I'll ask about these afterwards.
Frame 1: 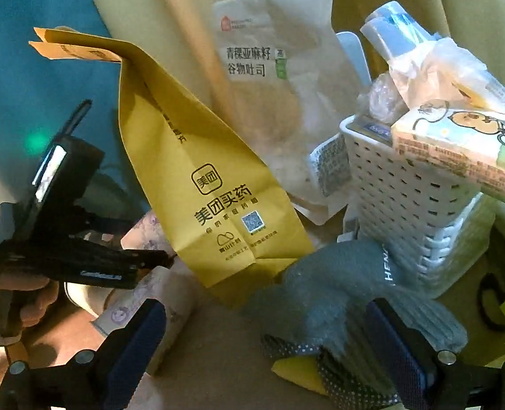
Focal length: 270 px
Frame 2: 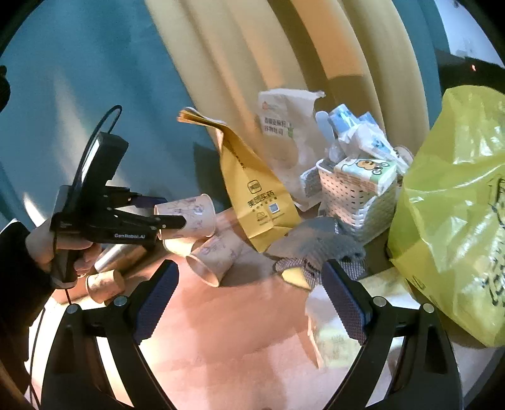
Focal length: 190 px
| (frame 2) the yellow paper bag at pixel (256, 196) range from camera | 29.3 centimetres |
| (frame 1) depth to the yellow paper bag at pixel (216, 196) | 18.6 centimetres |
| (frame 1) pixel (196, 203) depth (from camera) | 18.4 centimetres |
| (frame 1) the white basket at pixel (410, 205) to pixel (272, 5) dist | 17.6 centimetres |
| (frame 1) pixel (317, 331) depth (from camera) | 12.9 centimetres |
